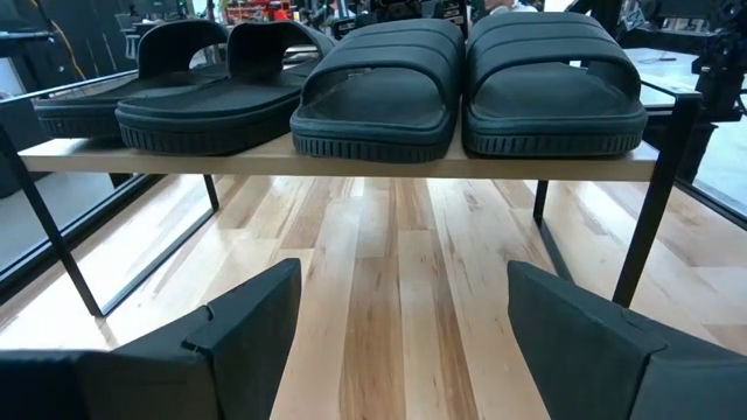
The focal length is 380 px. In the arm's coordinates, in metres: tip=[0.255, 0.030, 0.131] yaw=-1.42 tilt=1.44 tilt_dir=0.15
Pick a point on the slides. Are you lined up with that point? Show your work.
Slides: pixel (374, 86)
Where the gripper would land, going straight down: below the image
Offset right in the image ≈ -0.009 m
Offset up in the image ≈ 0.161 m
Image right, in the arm's axes = (cos(yaw), sin(yaw)) = (cos(-1.42), sin(-1.42)) = (0.150, -0.989)
Image up, in the arm's axes = (-sin(yaw), cos(yaw)) = (0.989, 0.150)
Move = offset right · image right + offset up · image up = -0.009 · (0.150, -0.989) + 0.161 · (0.989, 0.150) = (0.158, 0.033) m
Goal = tip + move = (0.255, 0.030) + (0.158, 0.033) = (0.413, 0.063) m
Length of the move = √(0.158² + 0.033²) = 0.161 m
Lined up (within 0.02 m)? 0.161 ≥ 0.02, so no
